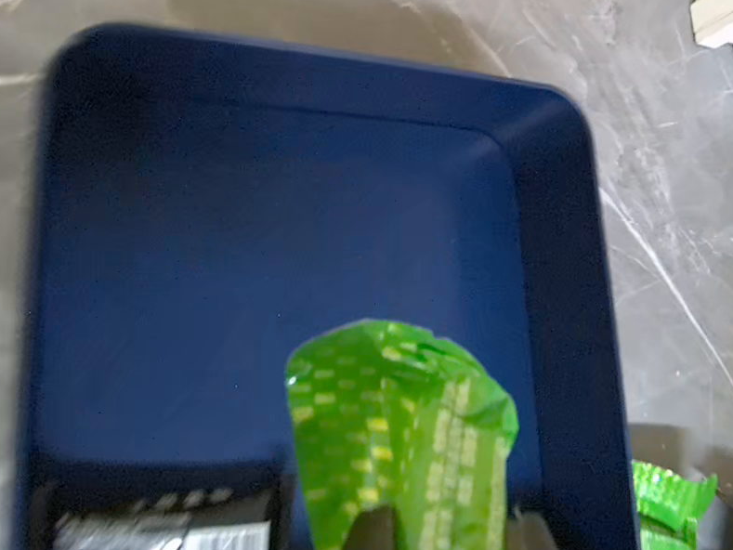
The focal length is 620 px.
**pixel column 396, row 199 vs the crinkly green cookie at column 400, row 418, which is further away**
Pixel column 396, row 199

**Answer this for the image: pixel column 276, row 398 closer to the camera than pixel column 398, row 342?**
No

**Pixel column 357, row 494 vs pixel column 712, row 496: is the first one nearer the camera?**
Yes

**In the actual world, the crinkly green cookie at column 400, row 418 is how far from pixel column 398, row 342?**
15 millimeters

